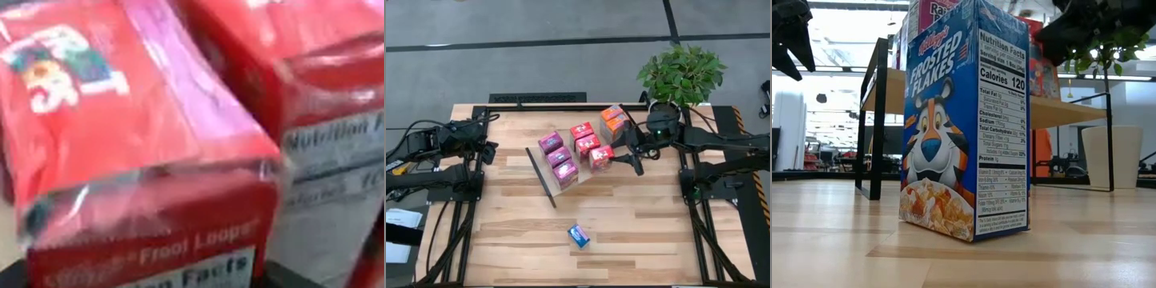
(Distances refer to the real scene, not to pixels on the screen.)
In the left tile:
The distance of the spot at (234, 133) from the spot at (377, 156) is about 3 inches.
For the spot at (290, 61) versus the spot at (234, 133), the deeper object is the spot at (290, 61).
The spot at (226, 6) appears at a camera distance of 5 inches.
